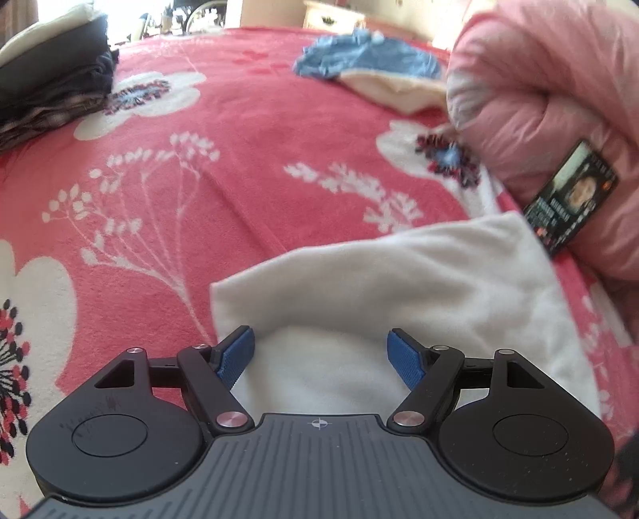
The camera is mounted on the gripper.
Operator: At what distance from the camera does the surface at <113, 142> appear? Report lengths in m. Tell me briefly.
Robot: Its depth is about 0.267 m.
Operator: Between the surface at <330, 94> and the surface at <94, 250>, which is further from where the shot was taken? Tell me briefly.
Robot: the surface at <330, 94>
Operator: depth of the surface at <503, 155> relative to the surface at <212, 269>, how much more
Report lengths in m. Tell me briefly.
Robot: My estimate is 0.137 m.
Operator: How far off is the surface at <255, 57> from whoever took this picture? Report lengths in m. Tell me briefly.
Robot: Roughly 0.513 m from the viewpoint.
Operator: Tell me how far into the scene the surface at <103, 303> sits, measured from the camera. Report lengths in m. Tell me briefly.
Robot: I'd estimate 0.163 m.
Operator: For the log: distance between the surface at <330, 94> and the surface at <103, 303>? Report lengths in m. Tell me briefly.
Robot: ~0.427 m
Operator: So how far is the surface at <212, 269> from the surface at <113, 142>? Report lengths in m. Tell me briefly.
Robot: Around 0.233 m.
